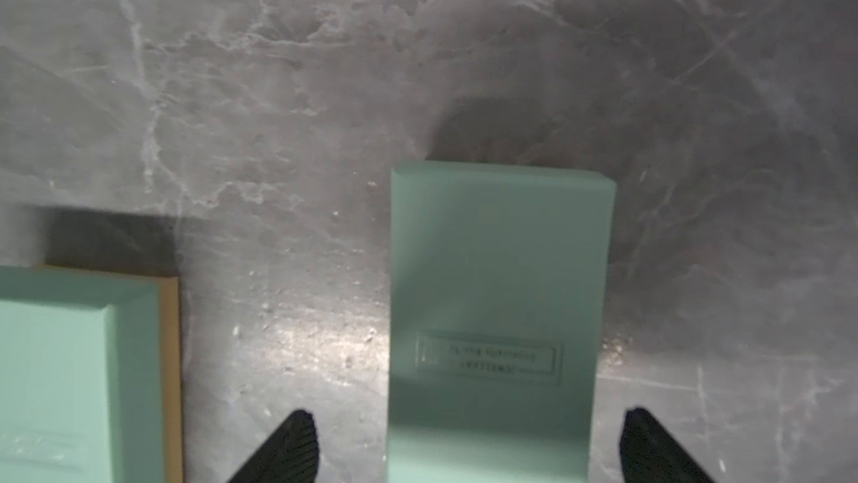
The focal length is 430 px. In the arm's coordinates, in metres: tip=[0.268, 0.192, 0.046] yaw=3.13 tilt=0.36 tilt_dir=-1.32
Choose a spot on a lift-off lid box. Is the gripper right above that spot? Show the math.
Lift-off lid box: pixel (493, 334)
Going straight down, the gripper lands at: (461, 413)
Error right in the picture ≈ 0.008 m
Error up in the picture ≈ 0.019 m
Picture right, in the arm's axes = (cos(yaw), sin(yaw)) = (cos(3.13), sin(3.13)) = (-1.000, 0.012)
Picture up, in the arm's axes = (-sin(yaw), cos(yaw)) = (-0.012, -1.000)
Move = error right × picture right + error up × picture up = 0.008 × (-1.000, 0.012) + 0.019 × (-0.012, -1.000) = (-0.008, -0.019) m
Goal = tip + move = (0.268, 0.192) + (-0.008, -0.019) = (0.260, 0.173) m
Distance to move = √((-0.008)² + (-0.019)²) = 0.021 m
Lined up (within 0.02 m)? 0.021 ≥ 0.02, so no
